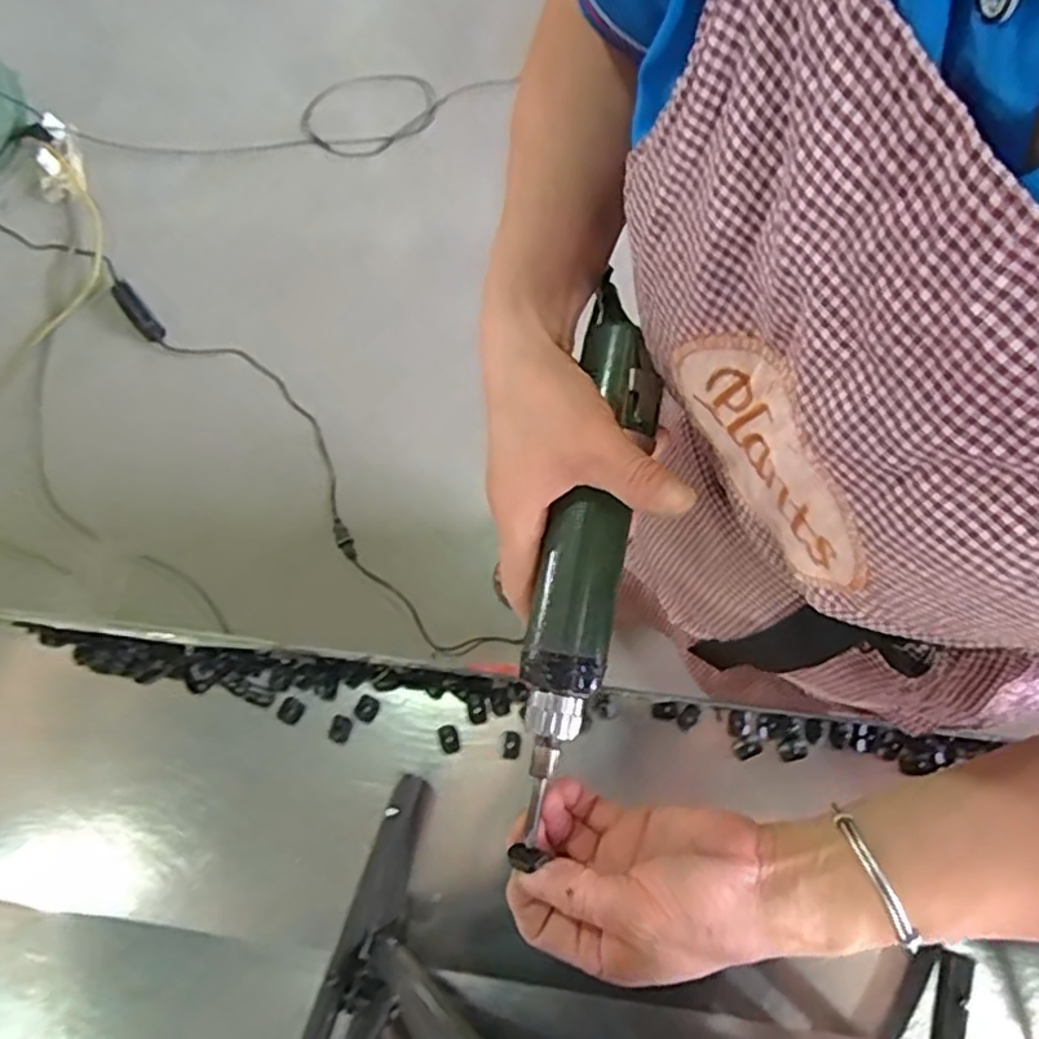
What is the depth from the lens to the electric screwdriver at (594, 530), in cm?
36.9
